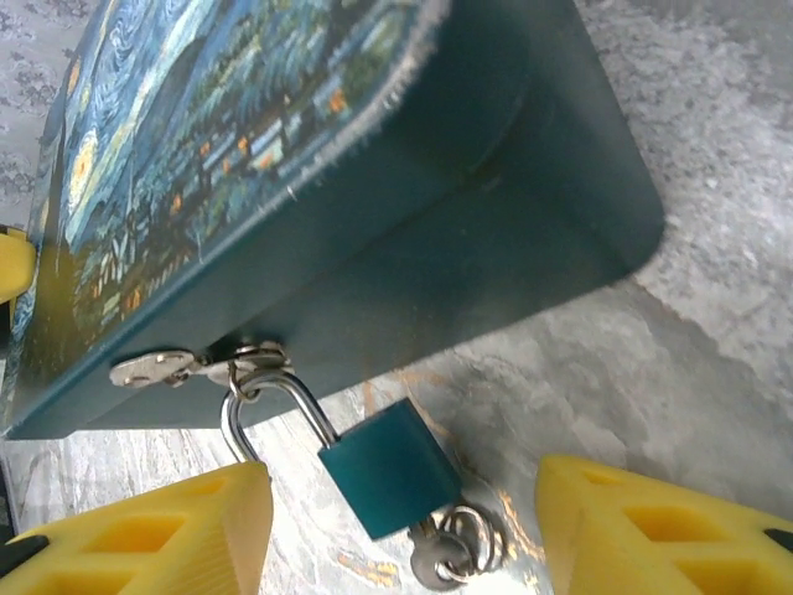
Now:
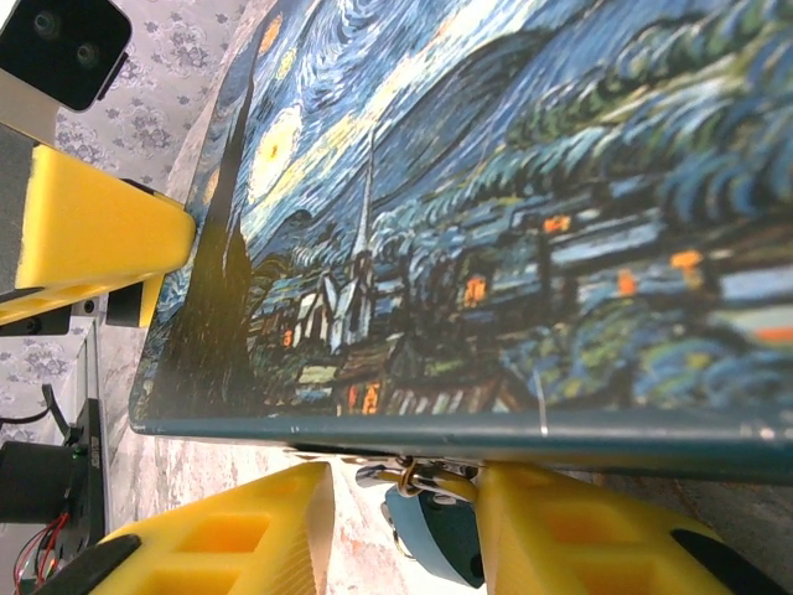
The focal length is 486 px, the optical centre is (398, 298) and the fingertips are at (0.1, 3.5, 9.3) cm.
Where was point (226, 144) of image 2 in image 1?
[51, 176]
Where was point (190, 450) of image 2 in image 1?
[92, 477]
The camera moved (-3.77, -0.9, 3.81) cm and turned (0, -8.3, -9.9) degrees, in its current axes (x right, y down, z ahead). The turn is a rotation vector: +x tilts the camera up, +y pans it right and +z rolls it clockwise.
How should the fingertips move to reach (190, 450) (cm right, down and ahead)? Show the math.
In image 1: (92, 477)
Lens distortion: small
Without the rotation = (92, 477) rotated by (0, 8.3, 9.9) degrees = (159, 418)
Disparity in y = 418 - 450 = -32 px
Pixels from centre = 418 - 298 = 120 px
Depth = (focal length * move down - pixels from centre * move ahead) / disparity = (486 * (-0.9) - 120 * 3.81) / (-32) = (-437.4 - 457.2) / (-32) = -894.6 / (-32) = 28.0 cm
Right of the camera: about -12.1 cm
Down from the camera: about 8.8 cm
Offset = (right, down, depth) - fingertips = (-12.1, 8.8, 28.0) - (0.1, 3.5, 9.3) = (-12.2, 5.3, 18.7) cm
Would closing now pinch that exact spot? no
